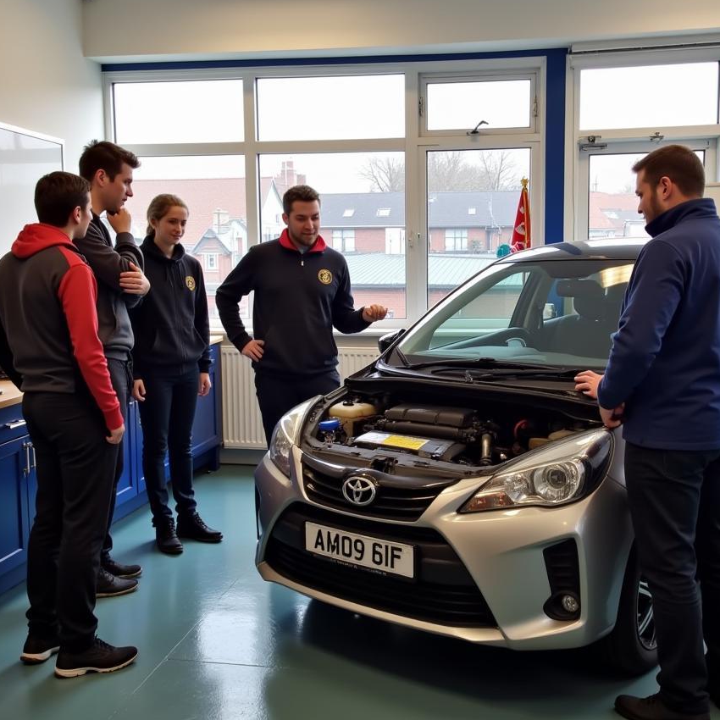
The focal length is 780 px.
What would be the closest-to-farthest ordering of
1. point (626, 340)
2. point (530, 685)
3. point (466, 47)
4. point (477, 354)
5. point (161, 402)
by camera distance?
point (626, 340) < point (530, 685) < point (477, 354) < point (161, 402) < point (466, 47)

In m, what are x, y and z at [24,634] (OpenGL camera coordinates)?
(-1.17, -0.96, -2.75)

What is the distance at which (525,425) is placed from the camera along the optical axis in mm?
2378

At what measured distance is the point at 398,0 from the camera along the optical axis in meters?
4.93

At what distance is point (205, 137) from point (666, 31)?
3.07 m

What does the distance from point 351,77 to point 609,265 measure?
3.15 m

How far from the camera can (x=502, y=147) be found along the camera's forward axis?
5.22 meters

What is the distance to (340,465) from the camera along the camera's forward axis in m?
2.30

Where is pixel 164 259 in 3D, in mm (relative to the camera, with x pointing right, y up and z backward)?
(-866, 445, -3496)

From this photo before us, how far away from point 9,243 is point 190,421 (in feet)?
5.30

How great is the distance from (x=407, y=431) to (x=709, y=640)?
105cm

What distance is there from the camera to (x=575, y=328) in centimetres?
277

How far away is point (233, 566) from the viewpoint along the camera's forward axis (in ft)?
10.9

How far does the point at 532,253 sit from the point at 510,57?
257 cm

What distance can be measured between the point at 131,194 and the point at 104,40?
9.39ft

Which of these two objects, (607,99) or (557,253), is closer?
(557,253)

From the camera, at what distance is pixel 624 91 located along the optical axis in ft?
16.7

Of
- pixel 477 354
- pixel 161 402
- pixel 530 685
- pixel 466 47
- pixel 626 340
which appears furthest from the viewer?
pixel 466 47

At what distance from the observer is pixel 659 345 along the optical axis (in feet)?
6.23

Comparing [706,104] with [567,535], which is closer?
[567,535]

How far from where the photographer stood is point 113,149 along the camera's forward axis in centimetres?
275

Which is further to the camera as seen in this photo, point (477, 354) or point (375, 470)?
point (477, 354)

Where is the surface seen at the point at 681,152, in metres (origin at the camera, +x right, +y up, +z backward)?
(0.83, 0.54, -2.02)
